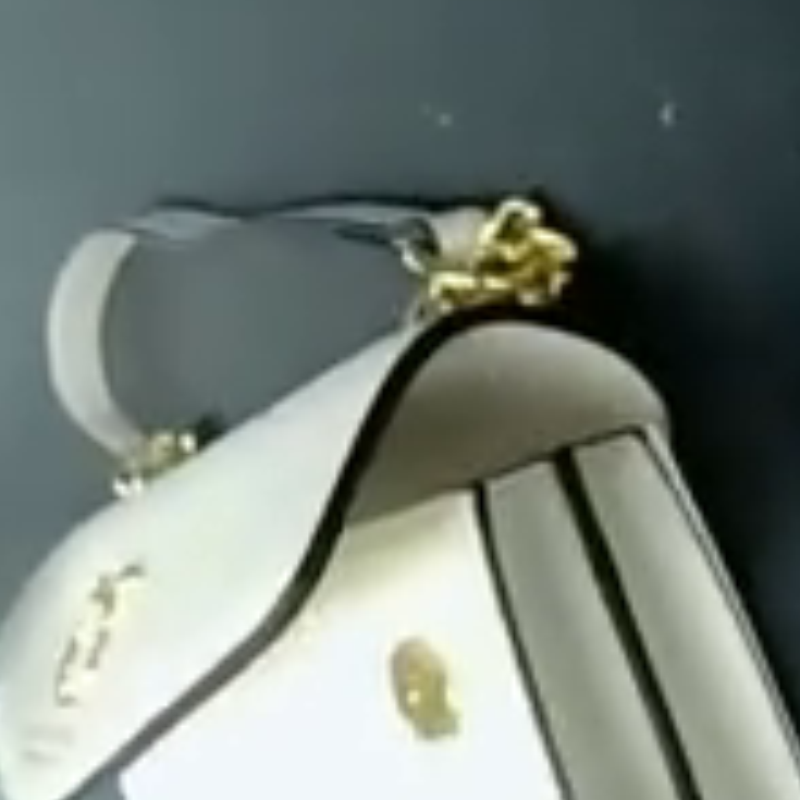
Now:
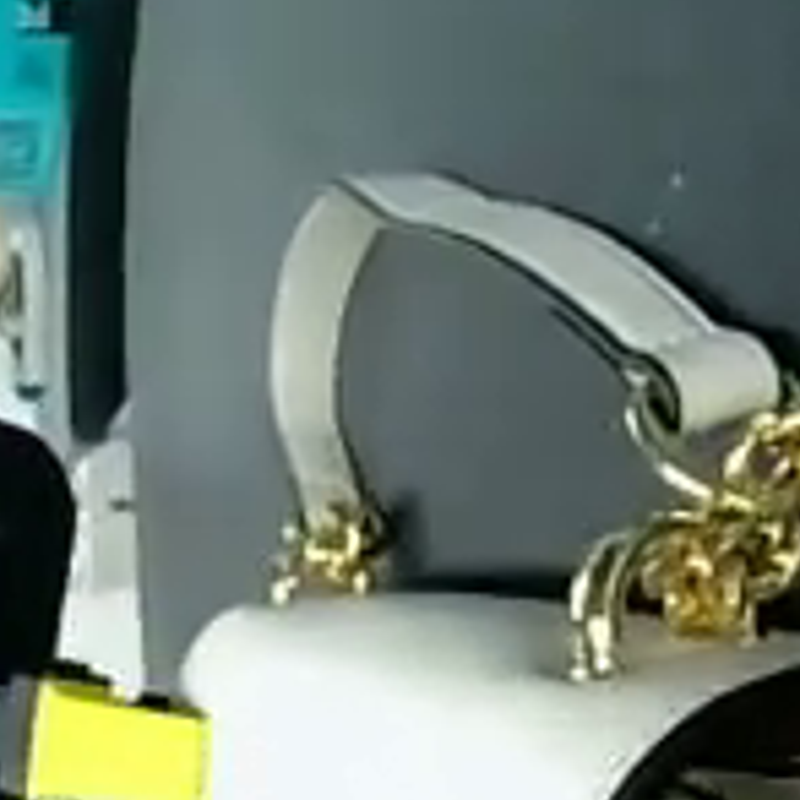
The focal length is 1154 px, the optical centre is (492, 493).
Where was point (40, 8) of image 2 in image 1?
out of view
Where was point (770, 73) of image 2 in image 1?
[495, 50]
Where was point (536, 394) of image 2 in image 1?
[332, 303]
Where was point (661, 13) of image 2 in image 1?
[392, 2]
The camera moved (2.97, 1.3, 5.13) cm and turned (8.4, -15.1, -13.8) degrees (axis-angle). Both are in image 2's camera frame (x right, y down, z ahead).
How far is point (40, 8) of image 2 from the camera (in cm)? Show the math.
In image 1: out of view, so can't triangulate
Depth ≈ 126.8 cm
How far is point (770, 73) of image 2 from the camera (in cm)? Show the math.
In image 1: (495, 50)
Lens distortion: too large to triangulate
Depth ≈ 13.6 cm
